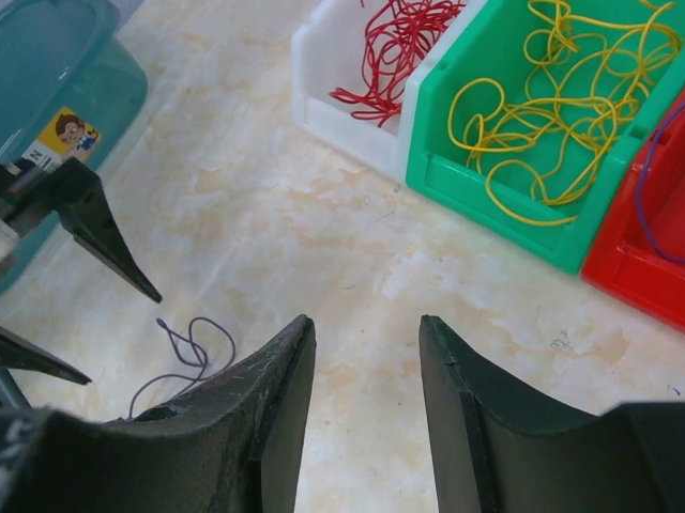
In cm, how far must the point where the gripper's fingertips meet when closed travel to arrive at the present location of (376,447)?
15.2

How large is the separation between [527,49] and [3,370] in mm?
516

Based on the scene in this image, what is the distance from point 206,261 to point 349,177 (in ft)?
0.452

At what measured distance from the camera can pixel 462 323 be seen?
27.6cm

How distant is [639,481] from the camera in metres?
0.031

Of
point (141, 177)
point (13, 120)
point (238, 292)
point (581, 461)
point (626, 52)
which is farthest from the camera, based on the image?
point (13, 120)

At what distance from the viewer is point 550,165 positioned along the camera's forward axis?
283mm

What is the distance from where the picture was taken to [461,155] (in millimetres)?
290

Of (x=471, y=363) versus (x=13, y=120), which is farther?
(x=13, y=120)

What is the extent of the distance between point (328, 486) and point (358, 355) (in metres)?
0.079

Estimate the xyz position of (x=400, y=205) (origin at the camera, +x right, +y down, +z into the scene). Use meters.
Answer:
(0.042, -0.036, 0.329)

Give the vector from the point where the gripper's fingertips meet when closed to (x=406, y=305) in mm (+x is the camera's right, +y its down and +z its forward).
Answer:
(33, 10, 148)

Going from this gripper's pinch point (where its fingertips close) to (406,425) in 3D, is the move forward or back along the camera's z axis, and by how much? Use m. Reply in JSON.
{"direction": "forward", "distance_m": 0.118}

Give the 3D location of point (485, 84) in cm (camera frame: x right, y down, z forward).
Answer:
(8.8, -10.5, 27.6)

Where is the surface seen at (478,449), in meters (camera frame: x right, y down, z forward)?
(0.019, 0.027, 0.064)

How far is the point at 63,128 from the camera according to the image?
45.9 centimetres

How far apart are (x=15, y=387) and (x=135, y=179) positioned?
0.710 feet

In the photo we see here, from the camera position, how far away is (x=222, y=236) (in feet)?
1.294

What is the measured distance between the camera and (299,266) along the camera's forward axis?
13.66 inches

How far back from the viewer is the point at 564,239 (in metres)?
0.226

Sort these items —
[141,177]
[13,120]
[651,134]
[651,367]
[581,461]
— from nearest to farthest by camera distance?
[581,461] → [651,134] → [651,367] → [141,177] → [13,120]

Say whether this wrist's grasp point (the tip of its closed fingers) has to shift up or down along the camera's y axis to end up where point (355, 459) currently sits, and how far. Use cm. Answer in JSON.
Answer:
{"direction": "down", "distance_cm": 9.8}

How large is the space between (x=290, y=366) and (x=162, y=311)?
31.7cm

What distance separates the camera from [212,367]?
345 mm

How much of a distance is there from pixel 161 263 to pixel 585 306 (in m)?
0.336

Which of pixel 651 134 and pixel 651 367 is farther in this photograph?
pixel 651 367
